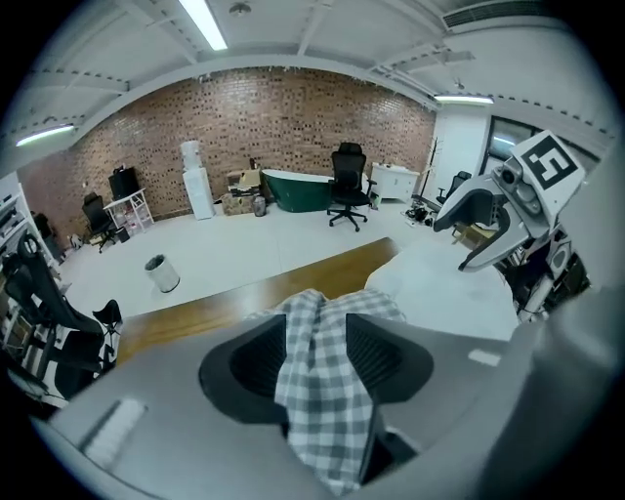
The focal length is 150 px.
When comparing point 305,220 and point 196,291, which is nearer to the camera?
point 196,291

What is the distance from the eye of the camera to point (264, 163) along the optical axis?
8.542ft

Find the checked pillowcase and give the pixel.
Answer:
(321, 411)

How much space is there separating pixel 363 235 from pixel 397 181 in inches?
85.19

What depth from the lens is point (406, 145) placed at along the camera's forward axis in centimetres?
319.1

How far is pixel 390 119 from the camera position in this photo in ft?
8.902

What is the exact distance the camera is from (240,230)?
211.0 centimetres

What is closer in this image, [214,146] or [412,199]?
[214,146]

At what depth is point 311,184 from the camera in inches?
92.95

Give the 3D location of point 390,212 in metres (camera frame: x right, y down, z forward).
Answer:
(1.594, -0.714, 2.984)

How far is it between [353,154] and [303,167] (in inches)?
45.38

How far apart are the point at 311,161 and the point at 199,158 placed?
7.038 feet

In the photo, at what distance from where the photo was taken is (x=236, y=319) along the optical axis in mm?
338

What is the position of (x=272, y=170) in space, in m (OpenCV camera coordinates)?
(-0.841, -1.434, 2.586)

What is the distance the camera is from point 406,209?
10.651 feet

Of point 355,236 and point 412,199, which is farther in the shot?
point 412,199

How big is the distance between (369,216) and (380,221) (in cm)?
24.2

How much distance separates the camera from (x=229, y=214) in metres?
2.510
